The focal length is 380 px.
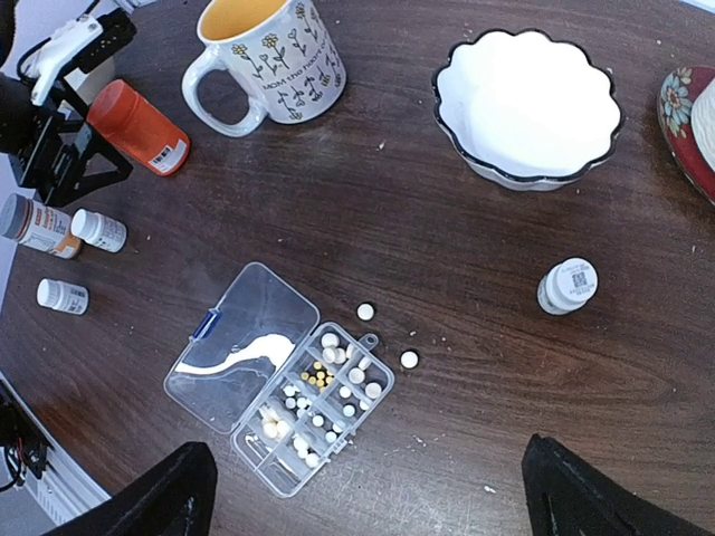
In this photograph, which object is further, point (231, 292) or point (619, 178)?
point (231, 292)

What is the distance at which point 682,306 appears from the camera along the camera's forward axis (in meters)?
0.21

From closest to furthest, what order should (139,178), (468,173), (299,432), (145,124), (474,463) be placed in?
(474,463), (299,432), (468,173), (145,124), (139,178)

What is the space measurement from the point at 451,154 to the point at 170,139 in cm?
26.8

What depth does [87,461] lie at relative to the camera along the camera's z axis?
12.33 inches

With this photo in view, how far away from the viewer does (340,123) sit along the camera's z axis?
317 millimetres

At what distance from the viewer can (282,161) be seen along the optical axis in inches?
12.74

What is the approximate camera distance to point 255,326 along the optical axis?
0.958ft

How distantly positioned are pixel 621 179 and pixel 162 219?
1.377 feet

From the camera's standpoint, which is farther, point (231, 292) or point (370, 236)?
point (231, 292)

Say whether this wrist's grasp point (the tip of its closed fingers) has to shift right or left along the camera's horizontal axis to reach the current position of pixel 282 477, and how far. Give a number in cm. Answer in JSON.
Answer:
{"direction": "left", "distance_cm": 6.3}

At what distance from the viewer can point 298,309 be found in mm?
285

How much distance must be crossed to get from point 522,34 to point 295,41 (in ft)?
0.58

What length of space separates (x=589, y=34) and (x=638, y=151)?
136 mm

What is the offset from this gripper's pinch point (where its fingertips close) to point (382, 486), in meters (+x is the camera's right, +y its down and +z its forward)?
(0.012, 0.102, 0.145)

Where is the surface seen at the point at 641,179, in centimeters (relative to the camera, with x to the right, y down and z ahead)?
(21.8, -6.7, 23.5)

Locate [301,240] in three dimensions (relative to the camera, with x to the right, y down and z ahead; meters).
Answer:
(-0.049, -0.019, 0.299)

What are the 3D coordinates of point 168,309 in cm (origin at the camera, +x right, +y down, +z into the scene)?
(-18.2, 4.2, 32.2)

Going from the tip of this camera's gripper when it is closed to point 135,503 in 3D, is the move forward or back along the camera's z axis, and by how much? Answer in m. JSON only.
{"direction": "back", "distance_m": 0.034}

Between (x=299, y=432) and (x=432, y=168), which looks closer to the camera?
(x=299, y=432)

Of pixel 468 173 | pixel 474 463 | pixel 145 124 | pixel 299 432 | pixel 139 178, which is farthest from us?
pixel 139 178

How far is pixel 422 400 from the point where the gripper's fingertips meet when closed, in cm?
16.3

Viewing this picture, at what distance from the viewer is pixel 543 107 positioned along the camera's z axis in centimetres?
25.6

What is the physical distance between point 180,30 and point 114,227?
1.063ft

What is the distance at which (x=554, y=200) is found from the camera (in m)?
0.25

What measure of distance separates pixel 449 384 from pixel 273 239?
0.18m

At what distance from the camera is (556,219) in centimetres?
24.9
